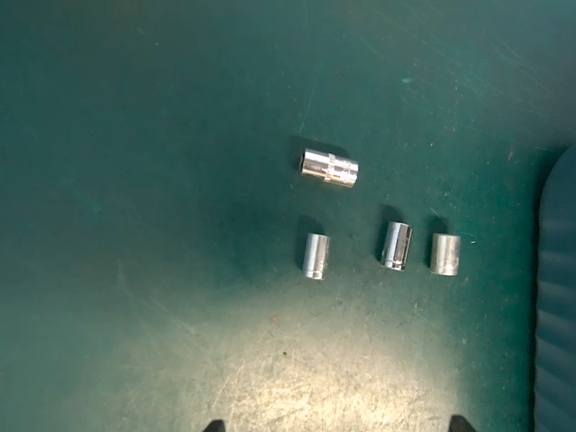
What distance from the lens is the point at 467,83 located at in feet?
0.52

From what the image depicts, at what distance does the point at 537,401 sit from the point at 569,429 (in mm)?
24

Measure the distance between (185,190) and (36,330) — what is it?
0.245 ft

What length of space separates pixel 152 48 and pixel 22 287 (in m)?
0.10

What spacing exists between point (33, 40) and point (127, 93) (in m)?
0.03

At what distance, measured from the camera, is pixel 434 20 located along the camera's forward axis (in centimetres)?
15.4

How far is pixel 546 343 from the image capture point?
161 mm

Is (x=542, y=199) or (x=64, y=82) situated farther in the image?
(x=542, y=199)

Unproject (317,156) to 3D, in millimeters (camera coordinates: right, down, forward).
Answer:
(14, -24, 146)

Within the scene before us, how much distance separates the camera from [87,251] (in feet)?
0.48

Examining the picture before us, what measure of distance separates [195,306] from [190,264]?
0.056 ft

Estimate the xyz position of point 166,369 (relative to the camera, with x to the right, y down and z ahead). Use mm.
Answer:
(-50, 61, 153)

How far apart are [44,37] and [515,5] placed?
0.686 ft

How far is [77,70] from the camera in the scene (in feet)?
0.46

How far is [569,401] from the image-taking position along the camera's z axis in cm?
14.4

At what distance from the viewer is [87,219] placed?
0.14 meters

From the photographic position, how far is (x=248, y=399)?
15.8cm

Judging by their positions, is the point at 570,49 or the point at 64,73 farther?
the point at 570,49

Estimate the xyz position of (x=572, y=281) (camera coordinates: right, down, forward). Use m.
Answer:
(0.138, 0.030, 0.144)

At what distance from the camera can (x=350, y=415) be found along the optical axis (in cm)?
16.4
